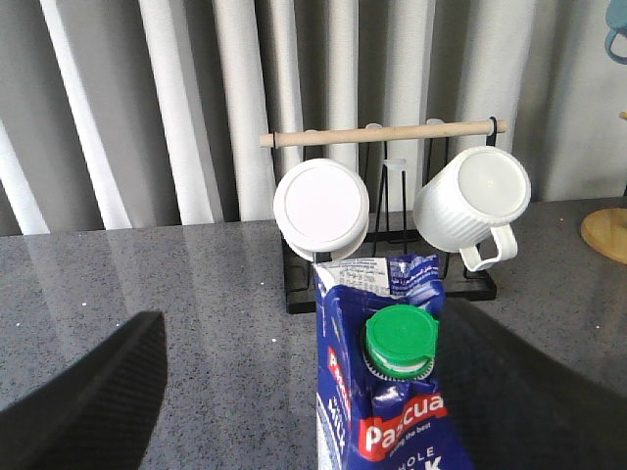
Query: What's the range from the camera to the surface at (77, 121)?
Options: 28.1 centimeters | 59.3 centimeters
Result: 59.3 centimeters
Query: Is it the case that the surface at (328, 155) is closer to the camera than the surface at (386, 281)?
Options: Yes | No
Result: No
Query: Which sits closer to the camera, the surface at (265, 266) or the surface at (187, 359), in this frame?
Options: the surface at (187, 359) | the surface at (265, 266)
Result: the surface at (187, 359)
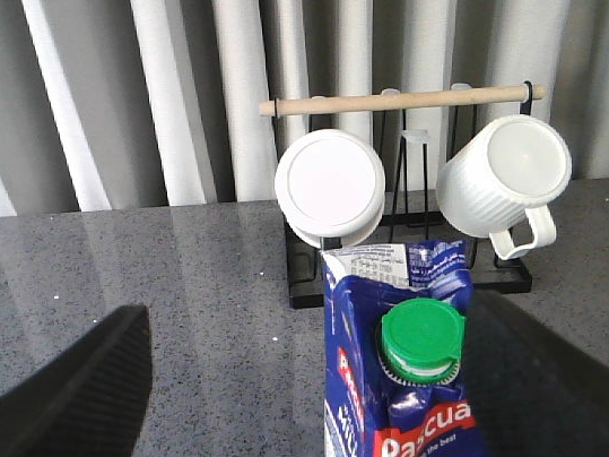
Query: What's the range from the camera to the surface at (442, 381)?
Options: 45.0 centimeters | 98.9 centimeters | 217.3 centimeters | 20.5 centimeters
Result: 20.5 centimeters
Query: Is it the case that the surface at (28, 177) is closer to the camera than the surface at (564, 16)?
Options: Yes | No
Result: No
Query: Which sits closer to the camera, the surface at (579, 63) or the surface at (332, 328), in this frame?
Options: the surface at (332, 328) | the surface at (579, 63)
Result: the surface at (332, 328)
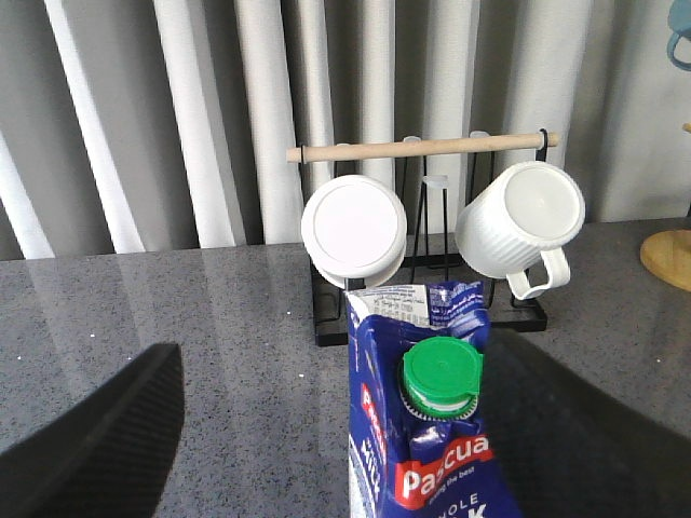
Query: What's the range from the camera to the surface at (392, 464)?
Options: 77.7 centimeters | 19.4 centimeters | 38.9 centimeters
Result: 19.4 centimeters
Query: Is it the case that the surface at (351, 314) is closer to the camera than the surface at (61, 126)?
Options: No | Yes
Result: Yes
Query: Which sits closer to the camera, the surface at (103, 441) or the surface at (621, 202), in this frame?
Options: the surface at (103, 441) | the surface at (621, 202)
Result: the surface at (103, 441)
